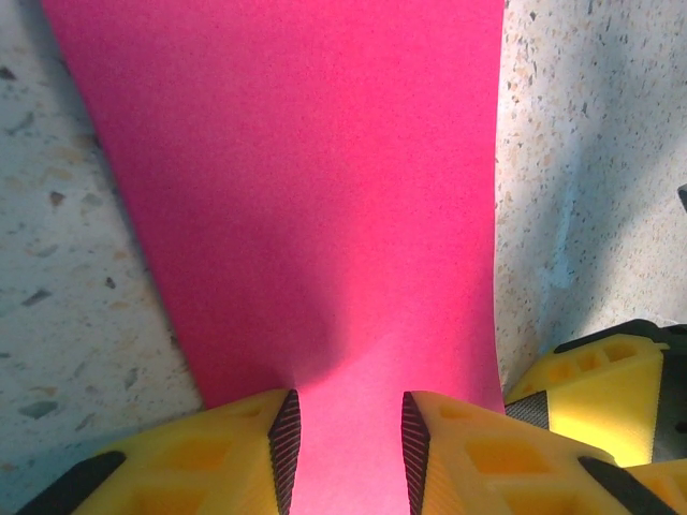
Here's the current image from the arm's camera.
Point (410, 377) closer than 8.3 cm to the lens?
No
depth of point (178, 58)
6.1 cm
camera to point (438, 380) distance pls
13.0 cm
